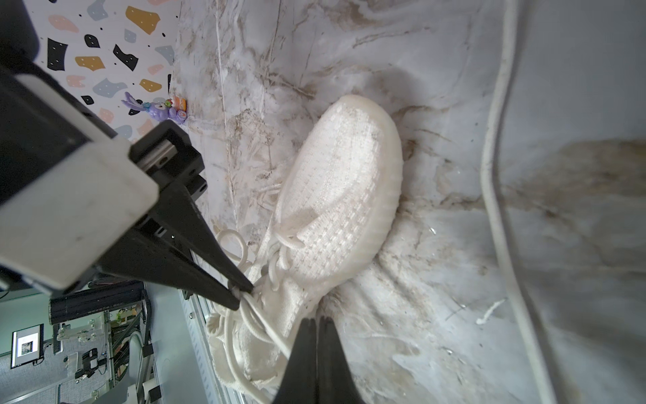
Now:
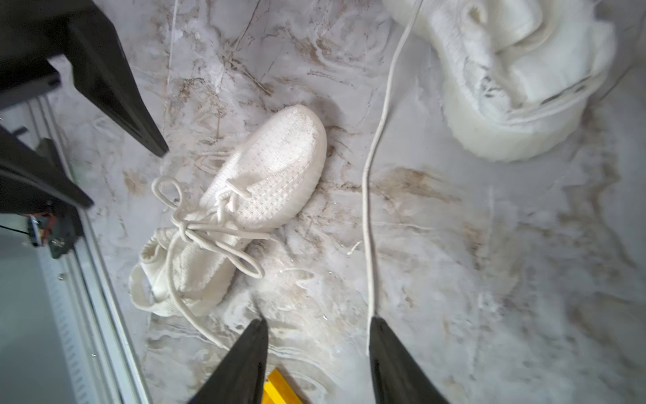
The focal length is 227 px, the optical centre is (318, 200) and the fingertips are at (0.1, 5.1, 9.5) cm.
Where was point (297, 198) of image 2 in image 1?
[369, 236]
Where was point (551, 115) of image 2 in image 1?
out of view
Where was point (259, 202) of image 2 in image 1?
[317, 251]
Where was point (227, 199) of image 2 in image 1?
[278, 253]
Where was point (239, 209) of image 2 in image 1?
[293, 264]
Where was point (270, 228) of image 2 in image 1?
[340, 281]
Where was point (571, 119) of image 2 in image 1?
out of view
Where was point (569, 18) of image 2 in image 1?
out of view
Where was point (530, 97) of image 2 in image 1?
out of view
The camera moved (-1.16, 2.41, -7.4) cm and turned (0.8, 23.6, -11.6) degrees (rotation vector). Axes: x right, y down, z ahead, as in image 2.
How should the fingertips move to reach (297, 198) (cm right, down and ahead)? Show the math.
In image 1: (369, 236)
Lens distortion: small
With the camera's turn undone = (369, 236) rotated by (-0.8, -23.6, 11.6) degrees = (266, 239)
Parallax in y = 239 − 198 = 41 px
Pixels from centre = 239 − 200 = 39 px
Depth = (focal length × move down − pixels from centre × move ahead) / parallax = (227 × 2.41 − 39 × (-7.4)) / 41 = (547.07 − (-288.6)) / 41 = 835.67 / 41 = 20.4 cm
Right of the camera = (x − centre x) × depth / focal length = (297 − 318) × 20.4 / 227 = -1.9 cm
Down from the camera = (y − centre y) × depth / focal length = (198 − 200) × 20.4 / 227 = -0.2 cm
From the fingertips = (right, down, depth) − fingertips = (-1.9, -0.2, 20.4) − (0.1, 5.1, 9.5) = (-2.0, -5.3, 10.9) cm
Would the fingertips close on that exact spot? no
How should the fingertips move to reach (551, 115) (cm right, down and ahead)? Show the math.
In image 1: out of view, so can't triangulate
Depth ≈ 12.7 cm
Right of the camera ≈ 13.1 cm
Down from the camera ≈ -4.4 cm
From the fingertips = (right, down, depth) − fingertips = (13.1, -4.4, 12.7) − (0.1, 5.1, 9.5) = (13.0, -9.5, 3.2) cm
Would the fingertips close on that exact spot? no
